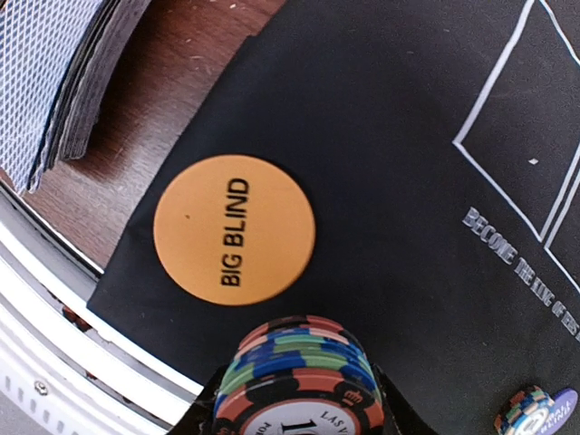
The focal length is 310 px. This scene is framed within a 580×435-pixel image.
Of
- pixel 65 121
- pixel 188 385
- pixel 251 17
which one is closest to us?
pixel 65 121

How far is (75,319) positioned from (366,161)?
5.62 inches

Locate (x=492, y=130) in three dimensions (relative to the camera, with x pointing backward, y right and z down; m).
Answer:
(-0.100, 0.077, -0.033)

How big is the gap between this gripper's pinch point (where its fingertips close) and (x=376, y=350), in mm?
37

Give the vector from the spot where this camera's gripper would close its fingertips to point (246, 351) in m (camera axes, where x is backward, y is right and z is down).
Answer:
(0.017, -0.014, -0.019)

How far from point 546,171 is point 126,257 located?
0.174 metres

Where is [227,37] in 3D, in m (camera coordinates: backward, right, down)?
(-0.096, -0.024, -0.064)

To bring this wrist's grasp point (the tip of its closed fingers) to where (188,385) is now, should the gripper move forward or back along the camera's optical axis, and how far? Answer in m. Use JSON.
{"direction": "forward", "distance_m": 0.026}

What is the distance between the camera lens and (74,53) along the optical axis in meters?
0.064

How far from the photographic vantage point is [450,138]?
0.327 feet

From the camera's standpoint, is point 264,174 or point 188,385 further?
point 188,385

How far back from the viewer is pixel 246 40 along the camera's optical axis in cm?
8.9

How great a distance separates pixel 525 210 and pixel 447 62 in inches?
2.77

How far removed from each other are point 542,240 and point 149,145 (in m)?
0.172

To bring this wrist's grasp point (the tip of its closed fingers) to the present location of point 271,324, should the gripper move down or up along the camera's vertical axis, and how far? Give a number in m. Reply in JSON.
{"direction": "up", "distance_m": 0.023}

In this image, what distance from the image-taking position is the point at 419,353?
4.54 inches

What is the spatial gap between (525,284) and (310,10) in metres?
0.145

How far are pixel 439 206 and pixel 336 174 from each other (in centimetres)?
4.1

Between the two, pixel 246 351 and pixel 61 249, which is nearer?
pixel 246 351

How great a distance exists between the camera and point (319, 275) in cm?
10.5

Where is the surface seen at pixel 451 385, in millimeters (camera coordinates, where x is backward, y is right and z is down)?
(-120, 76, 82)

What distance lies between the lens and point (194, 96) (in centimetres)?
10.0

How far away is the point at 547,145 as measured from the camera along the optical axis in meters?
0.102

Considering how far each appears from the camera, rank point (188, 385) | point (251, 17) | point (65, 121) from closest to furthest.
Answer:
point (65, 121)
point (251, 17)
point (188, 385)

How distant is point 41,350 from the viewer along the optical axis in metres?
0.113

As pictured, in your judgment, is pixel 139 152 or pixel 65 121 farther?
pixel 139 152

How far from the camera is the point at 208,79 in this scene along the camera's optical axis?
0.324 ft
